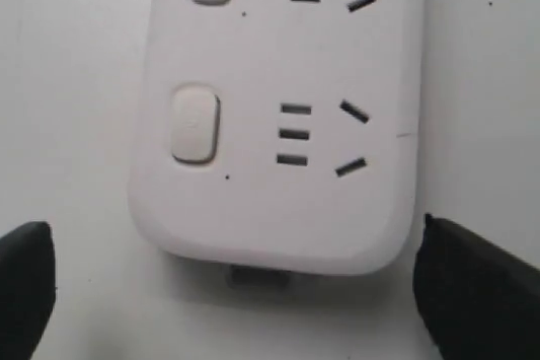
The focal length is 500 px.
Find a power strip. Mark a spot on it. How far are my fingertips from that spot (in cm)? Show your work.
Where the fingertips would meet: pixel (239, 275), depth ≈ 12.0 cm
Power strip: pixel (276, 157), depth ≈ 12.3 cm
Ahead = object depth − fingertip depth = 12.3 − 12.0 = 0.3 cm
Right of the fingertips ≈ 0.9 cm
Down from the fingertips ≈ -2.8 cm
Straight-line distance = √(ahead² + right² + down²) = √(0.3² + 0.9² + (-2.8)²) = 3.0 cm
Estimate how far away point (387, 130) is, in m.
0.122
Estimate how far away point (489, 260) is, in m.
0.094
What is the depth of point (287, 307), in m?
0.144
